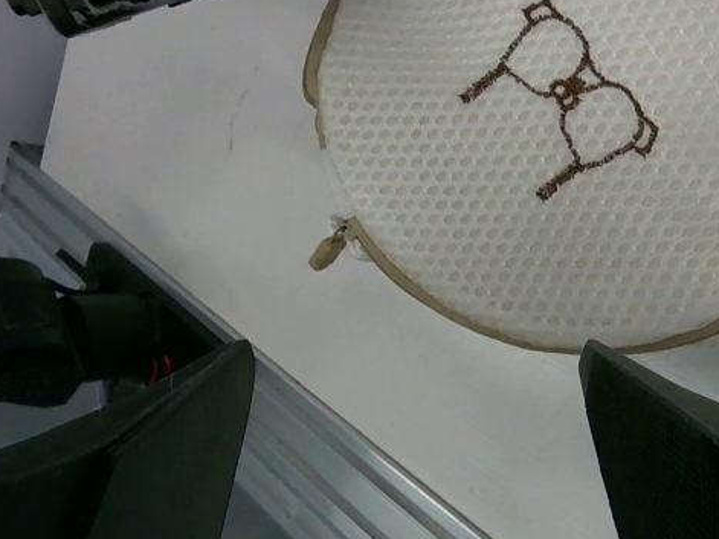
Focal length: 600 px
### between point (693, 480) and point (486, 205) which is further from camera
point (486, 205)

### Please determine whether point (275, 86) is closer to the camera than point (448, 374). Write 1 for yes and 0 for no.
0

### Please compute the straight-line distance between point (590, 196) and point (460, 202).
3.8 cm

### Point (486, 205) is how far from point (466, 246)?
1.4 cm

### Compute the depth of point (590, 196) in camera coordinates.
15.9 cm

